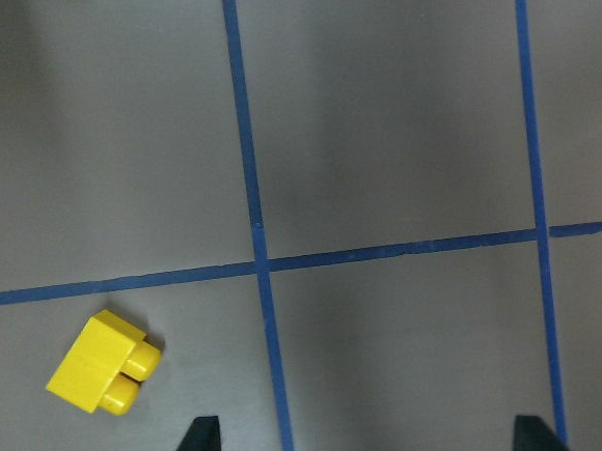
L/R offset from the jaws to the yellow block at [103, 368] (mm; count left as positive): 181
the yellow block at [103, 368] forward separation from fingertips along the gripper's axis (mm): 185
